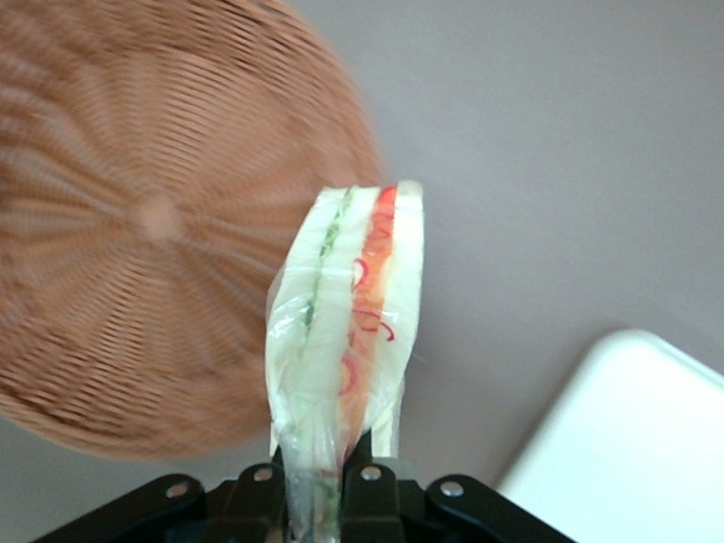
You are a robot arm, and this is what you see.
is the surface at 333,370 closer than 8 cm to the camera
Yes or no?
no
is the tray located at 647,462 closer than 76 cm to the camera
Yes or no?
yes
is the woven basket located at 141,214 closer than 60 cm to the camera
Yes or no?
yes
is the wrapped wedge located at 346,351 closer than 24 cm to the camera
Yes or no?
yes
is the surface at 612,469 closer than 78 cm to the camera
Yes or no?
yes
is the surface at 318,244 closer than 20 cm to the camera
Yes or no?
yes
